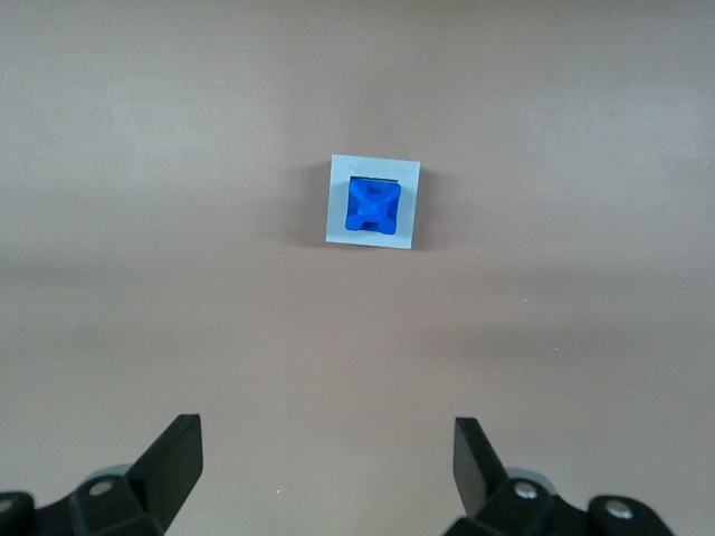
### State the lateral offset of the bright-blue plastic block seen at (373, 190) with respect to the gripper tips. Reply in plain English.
For the bright-blue plastic block seen at (373, 190): 1.9 cm right.

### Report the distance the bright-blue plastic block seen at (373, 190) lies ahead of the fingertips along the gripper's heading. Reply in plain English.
30.5 cm along the approach axis.

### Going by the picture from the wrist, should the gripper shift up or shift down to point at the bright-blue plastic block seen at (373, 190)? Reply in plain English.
I'd say up.

